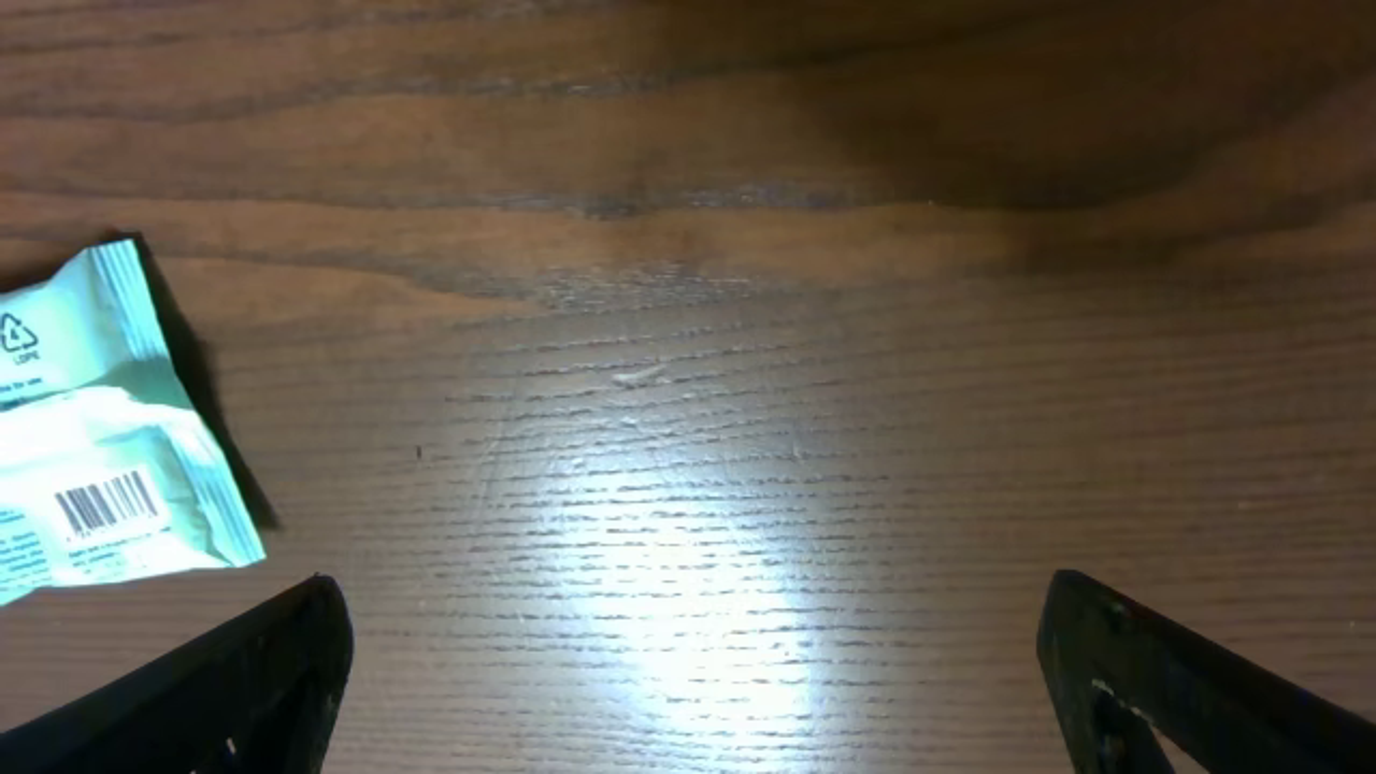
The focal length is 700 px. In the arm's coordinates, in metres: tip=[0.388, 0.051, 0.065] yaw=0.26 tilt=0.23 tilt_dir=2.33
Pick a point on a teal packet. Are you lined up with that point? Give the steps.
Teal packet: at (121, 502)
Spot straight below the gripper: (717, 457)
Error right in the picture ≈ -0.150 m
Error up in the picture ≈ -0.014 m
Picture right, in the arm's axes = (cos(yaw), sin(yaw)) = (cos(0.26), sin(0.26)) = (0.966, 0.257)
Picture up, in the arm's axes = (-sin(yaw), cos(yaw)) = (-0.257, 0.966)
Move = error right * picture right + error up * picture up = -0.150 * (0.966, 0.257) + (-0.014) * (-0.257, 0.966) = (-0.141, -0.052) m
Goal = tip + move = (0.388, 0.051) + (-0.141, -0.052) = (0.247, -0.001) m
Length of the move = sqrt((-0.141)^2 + (-0.052)^2) = 0.150 m
Lined up (within 0.02 m)? 0.150 >= 0.02, so no
